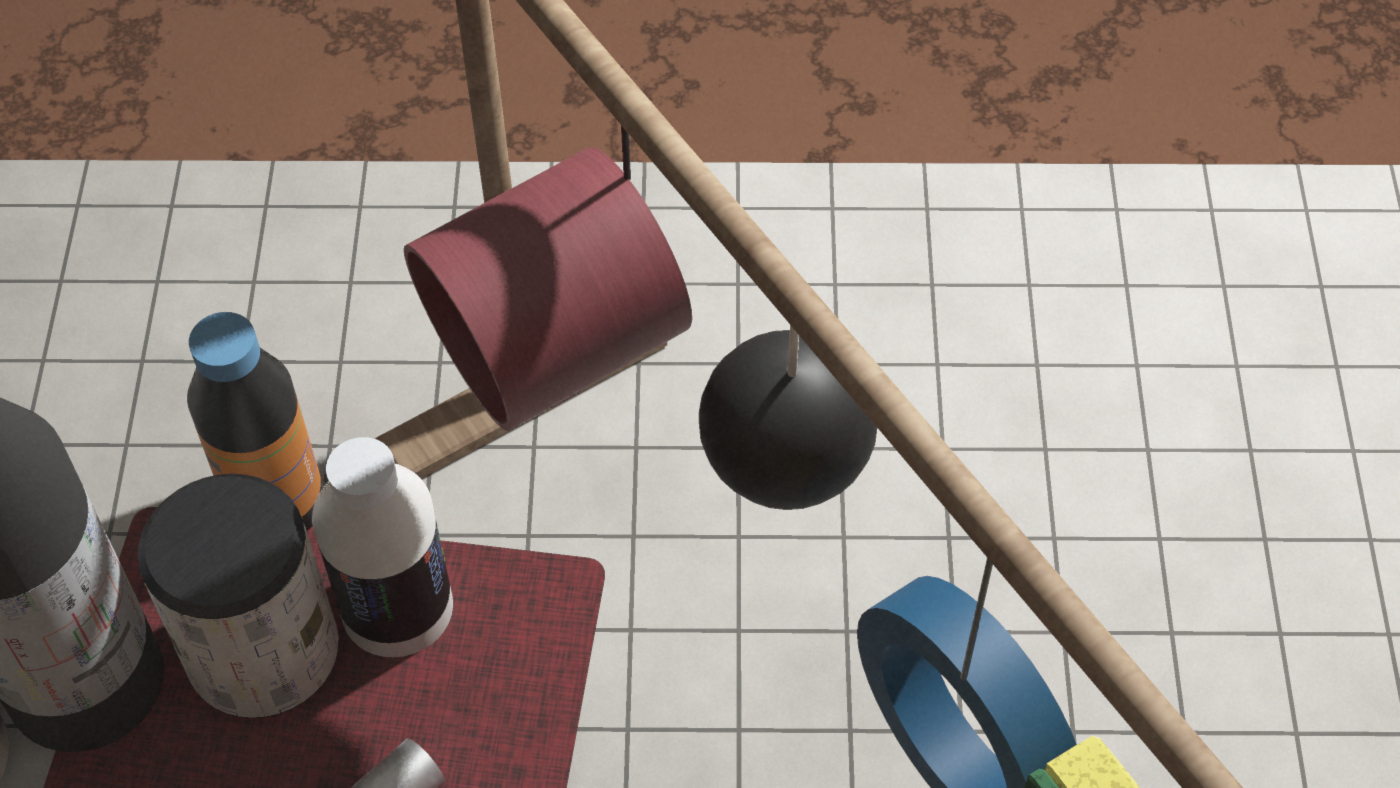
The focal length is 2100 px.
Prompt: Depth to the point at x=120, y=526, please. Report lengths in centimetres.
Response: 106.6 centimeters

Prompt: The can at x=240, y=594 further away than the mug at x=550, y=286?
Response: yes

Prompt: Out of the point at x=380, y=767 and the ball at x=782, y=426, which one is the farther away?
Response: the point at x=380, y=767

